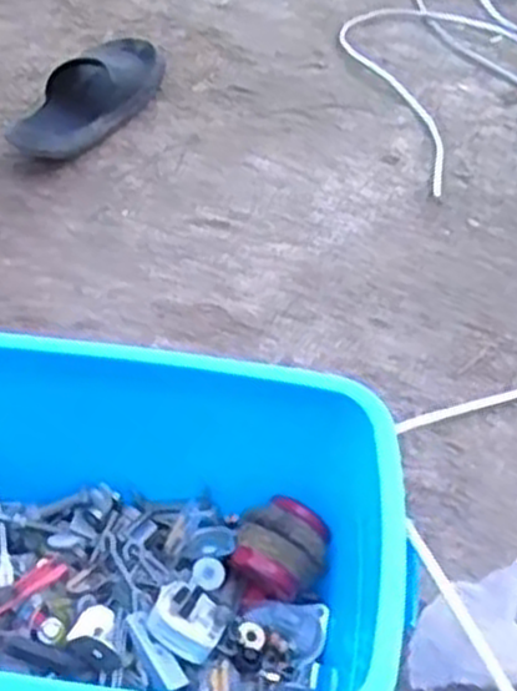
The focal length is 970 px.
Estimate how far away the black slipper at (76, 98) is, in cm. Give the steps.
Opposite edges: (19, 151), (154, 45)
True span across the view ~ 22.2 cm
Span in the image = sqrt((154 - 19)**2 + (151 - 45)**2) = 172 px
Depth = focal length * true span / span in the image = 970 * 22.2 / 172 = 125.2 cm
